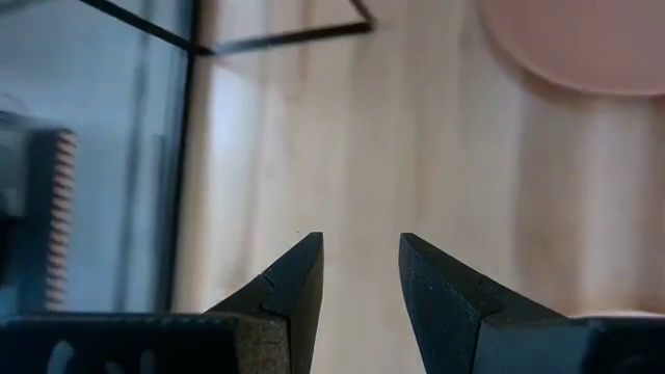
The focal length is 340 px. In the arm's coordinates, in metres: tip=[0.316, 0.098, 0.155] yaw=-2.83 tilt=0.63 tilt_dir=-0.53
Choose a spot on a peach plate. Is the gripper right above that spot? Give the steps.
Peach plate: pixel (592, 37)
Where the gripper would land: (443, 236)
Error right in the image ~ 0.103 m
Error up in the image ~ 0.133 m
Image right, in the arm's axes = (cos(yaw), sin(yaw)) = (cos(-2.83), sin(-2.83)) = (-0.952, -0.307)
Image up, in the arm's axes = (-sin(yaw), cos(yaw)) = (0.307, -0.952)
Move = error right * image right + error up * image up = 0.103 * (-0.952, -0.307) + 0.133 * (0.307, -0.952) = (-0.057, -0.158) m
New position = tip + move = (0.316, 0.098) + (-0.057, -0.158) = (0.259, -0.060) m
Length of the move = sqrt((-0.057)**2 + (-0.158)**2) = 0.168 m
Lined up (within 0.02 m)? 0.168 >= 0.02, so no
